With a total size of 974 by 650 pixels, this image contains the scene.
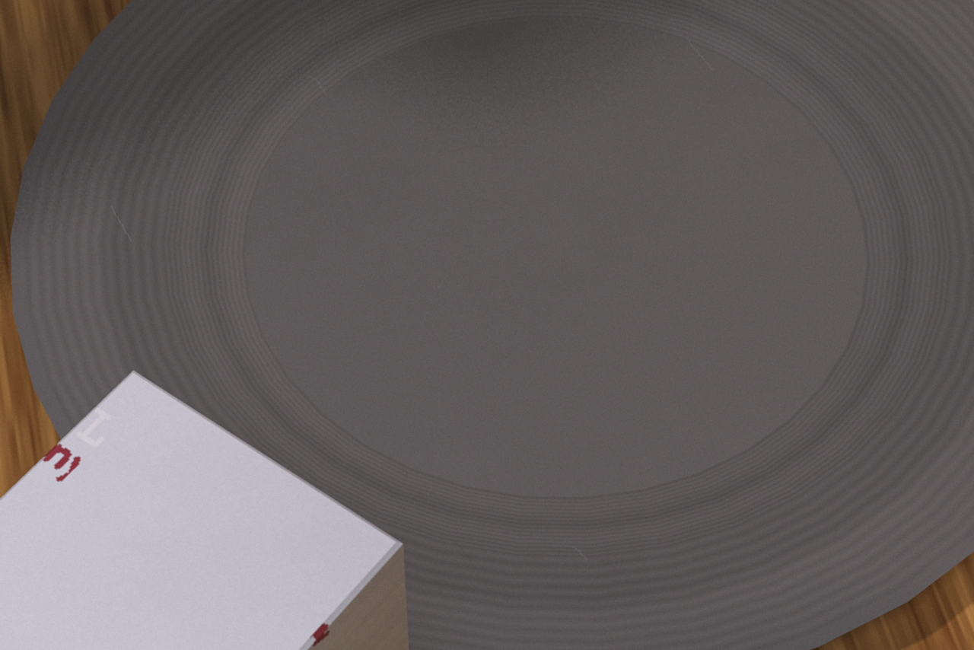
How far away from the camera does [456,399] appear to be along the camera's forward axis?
548mm

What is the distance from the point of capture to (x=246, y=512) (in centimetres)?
38.3

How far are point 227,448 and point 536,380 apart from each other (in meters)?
0.170

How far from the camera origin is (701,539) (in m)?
0.517

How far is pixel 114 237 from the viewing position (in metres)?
0.568

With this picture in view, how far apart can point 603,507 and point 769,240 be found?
0.090 meters

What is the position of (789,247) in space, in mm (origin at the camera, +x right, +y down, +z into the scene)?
(74, -19, 576)

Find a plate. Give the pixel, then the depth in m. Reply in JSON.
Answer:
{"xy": [544, 291], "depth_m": 0.567}

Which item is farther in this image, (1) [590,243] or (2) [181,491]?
(1) [590,243]

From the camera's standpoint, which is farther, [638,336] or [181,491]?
[638,336]

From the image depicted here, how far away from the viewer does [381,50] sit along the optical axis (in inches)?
24.24

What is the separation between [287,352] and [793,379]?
0.391ft

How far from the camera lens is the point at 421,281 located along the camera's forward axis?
0.569 m

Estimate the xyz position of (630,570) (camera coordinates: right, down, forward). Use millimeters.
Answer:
(31, 53, 512)

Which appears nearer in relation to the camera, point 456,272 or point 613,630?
point 613,630

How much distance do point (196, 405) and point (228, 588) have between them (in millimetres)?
169

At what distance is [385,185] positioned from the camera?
23.15 inches

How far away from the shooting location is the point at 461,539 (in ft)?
1.700
